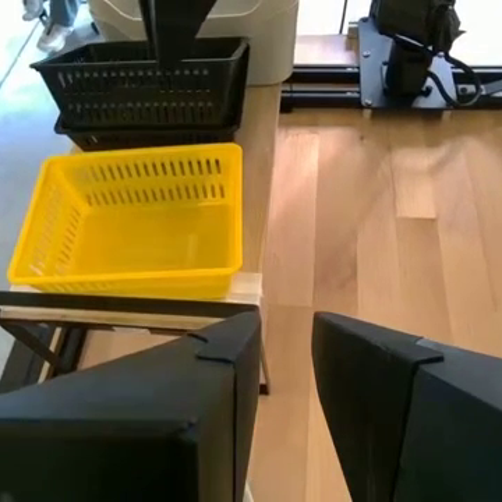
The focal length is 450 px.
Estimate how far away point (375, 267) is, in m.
0.514
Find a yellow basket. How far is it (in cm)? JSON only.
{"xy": [133, 234], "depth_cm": 37.9}
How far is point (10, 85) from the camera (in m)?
2.255
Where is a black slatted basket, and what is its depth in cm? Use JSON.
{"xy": [113, 91], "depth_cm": 37.9}
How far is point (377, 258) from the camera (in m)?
0.519
